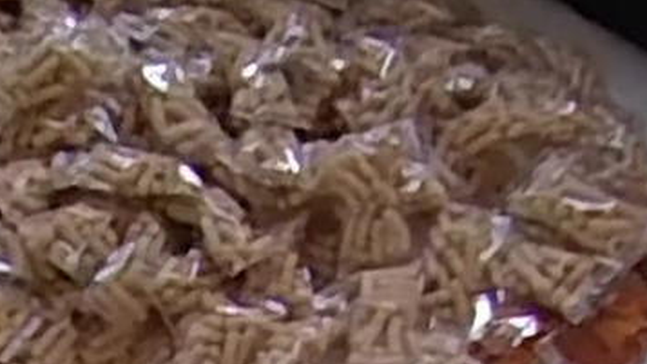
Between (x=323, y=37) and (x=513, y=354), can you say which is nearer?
(x=513, y=354)

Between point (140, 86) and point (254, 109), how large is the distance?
0.317 ft

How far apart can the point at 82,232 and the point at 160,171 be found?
8.1 cm

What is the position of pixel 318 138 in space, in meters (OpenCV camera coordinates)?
(-0.004, -0.035, 1.117)

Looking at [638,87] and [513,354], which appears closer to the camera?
[513,354]

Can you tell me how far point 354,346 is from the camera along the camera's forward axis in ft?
3.29

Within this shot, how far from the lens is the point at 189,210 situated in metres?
1.07

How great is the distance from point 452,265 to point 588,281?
111 mm

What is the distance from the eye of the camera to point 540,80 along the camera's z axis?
1270mm

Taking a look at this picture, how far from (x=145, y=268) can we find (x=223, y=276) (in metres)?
0.06

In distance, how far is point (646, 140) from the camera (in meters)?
1.22

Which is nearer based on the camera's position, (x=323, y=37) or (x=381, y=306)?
(x=381, y=306)

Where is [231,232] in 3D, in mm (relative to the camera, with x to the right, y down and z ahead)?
(-72, 40, 1064)

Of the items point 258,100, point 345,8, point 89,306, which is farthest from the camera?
point 345,8

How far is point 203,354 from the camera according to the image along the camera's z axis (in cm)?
100.3

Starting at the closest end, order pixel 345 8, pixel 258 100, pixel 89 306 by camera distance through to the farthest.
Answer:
1. pixel 89 306
2. pixel 258 100
3. pixel 345 8

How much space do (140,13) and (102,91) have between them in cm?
9.0

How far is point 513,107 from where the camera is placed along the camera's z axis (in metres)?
1.20

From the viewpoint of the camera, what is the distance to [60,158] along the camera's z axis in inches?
41.60

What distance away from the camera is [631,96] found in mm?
1278

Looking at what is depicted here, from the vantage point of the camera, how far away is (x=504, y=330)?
42.16 inches

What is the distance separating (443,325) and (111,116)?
12.39 inches

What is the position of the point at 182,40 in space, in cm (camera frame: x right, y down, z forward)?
(-11.9, -11.9, 115.9)
